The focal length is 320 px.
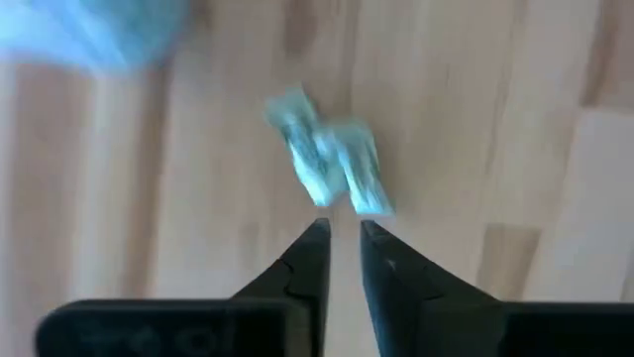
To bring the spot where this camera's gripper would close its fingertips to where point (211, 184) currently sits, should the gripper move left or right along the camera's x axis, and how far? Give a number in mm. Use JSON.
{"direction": "left", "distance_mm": 69}

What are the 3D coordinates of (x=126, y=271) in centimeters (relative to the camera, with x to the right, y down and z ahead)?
(-10.9, 5.0, 18.1)

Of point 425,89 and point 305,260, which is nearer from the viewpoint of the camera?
point 305,260

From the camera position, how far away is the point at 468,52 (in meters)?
0.169

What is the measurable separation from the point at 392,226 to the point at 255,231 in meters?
0.076

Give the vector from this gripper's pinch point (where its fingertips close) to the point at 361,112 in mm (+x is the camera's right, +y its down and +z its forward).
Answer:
(12, -56, 62)

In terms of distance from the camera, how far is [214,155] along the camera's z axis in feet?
0.574

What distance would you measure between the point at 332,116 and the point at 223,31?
0.242 ft

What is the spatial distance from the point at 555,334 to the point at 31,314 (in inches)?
9.85

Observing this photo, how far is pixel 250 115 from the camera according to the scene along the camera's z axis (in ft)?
0.568

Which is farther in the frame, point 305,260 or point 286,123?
point 286,123

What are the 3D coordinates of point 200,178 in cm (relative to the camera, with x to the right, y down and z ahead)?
(-6.5, -0.2, 17.6)

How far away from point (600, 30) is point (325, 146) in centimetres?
15.7

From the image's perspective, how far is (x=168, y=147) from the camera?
0.175 m

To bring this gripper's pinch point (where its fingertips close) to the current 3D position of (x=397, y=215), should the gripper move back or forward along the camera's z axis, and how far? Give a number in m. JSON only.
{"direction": "forward", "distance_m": 0.066}

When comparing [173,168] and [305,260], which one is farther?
[173,168]

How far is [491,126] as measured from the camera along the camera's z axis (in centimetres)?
17.1

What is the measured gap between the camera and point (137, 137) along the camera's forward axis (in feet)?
0.574

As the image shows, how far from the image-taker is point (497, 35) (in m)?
0.168

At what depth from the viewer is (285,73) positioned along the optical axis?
171 millimetres

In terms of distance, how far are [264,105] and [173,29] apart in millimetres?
56

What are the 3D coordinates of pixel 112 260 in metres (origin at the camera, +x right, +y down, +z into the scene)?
(-0.117, 0.044, 0.180)

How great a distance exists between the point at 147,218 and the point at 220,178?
0.156 feet

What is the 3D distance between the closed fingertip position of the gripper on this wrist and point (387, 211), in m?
0.071

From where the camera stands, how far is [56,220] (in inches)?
7.06
